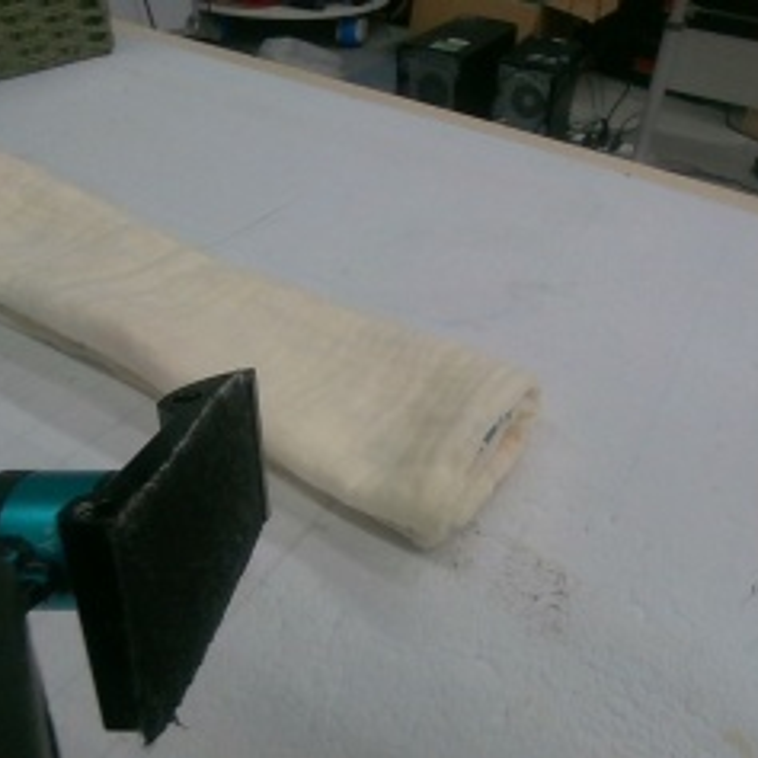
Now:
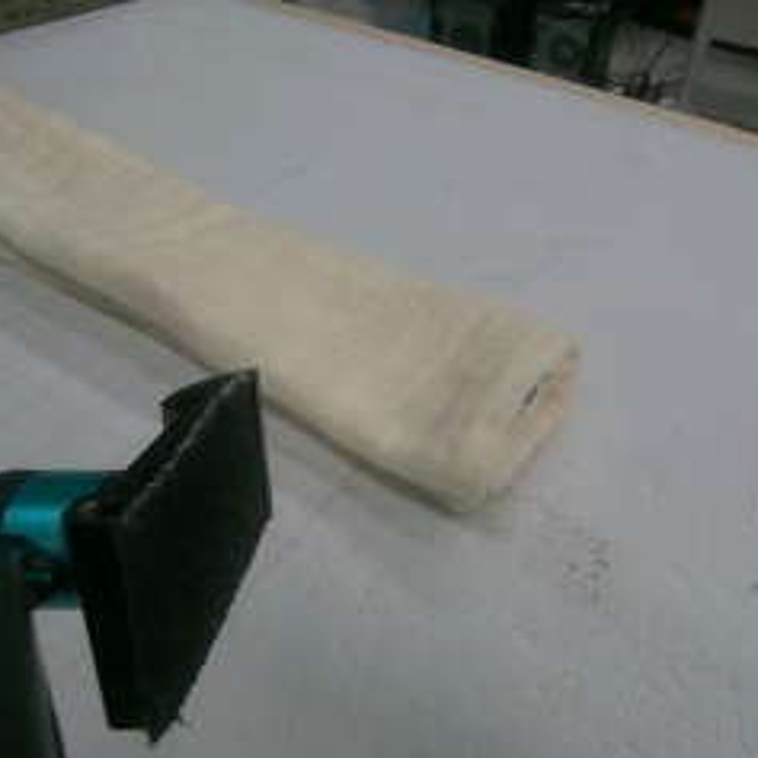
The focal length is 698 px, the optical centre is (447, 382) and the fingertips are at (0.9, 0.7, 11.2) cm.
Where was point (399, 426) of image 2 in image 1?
[366, 465]
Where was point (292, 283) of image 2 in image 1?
[262, 328]
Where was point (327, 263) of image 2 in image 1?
[296, 310]
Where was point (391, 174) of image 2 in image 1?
[357, 222]
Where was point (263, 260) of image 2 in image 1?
[234, 307]
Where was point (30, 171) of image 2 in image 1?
[3, 222]
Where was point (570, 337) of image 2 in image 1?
[530, 377]
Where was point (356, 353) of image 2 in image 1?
[324, 395]
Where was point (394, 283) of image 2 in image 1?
[361, 328]
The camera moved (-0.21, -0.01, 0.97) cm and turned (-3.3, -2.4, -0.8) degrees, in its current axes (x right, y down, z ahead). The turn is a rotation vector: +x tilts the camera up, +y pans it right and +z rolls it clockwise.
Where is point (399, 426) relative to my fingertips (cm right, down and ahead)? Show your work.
In image 1: (366, 465)
Lens distortion: small
Without the rotation = (366, 465) rotated by (3.3, 2.4, 0.8) degrees = (395, 423)
Disparity in x = 395 - 399 = -4 px, too small to triangulate
Depth by eye ≈ 19.0 cm
Right of the camera = (x - centre x) · depth / focal length = (399 - 447) · 19.0 / 698 = -1.3 cm
Down from the camera = (y - centre y) · depth / focal length = (426 - 382) · 19.0 / 698 = 1.2 cm
From the fingertips = (right, down, depth) - fingertips = (-1.3, 1.2, 19.0) - (0.9, 0.7, 11.2) = (-2.2, 0.5, 7.8) cm
Between the fingers? no
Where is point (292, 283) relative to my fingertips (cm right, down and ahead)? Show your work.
In image 1: (262, 328)
Lens distortion: small
Without the rotation = (262, 328) rotated by (3.3, 2.4, 0.8) degrees = (293, 286)
Disparity in y = 286 - 283 = 3 px, too small to triangulate
Depth by eye ≈ 23.3 cm
Right of the camera = (x - centre x) · depth / focal length = (292 - 447) · 23.3 / 698 = -5.2 cm
Down from the camera = (y - centre y) · depth / focal length = (283 - 382) · 23.3 / 698 = -3.3 cm
From the fingertips = (right, down, depth) - fingertips = (-5.2, -3.3, 23.3) - (0.9, 0.7, 11.2) = (-6.1, -4.0, 12.1) cm
Between the fingers? no
